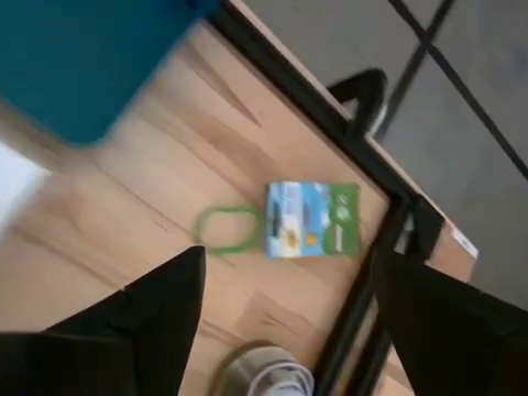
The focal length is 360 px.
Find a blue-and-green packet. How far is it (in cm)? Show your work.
Location: (312, 220)
Edges: (311, 182), (311, 255)
Size in pixels = 255 - 182 = 73 px
True size ~ 7.5 cm
Distance from the camera = focal length * true size / size in pixels = 360 * 7.5 / 73 = 37.0 cm
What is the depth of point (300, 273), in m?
0.380
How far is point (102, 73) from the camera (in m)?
0.294
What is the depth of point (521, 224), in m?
2.252
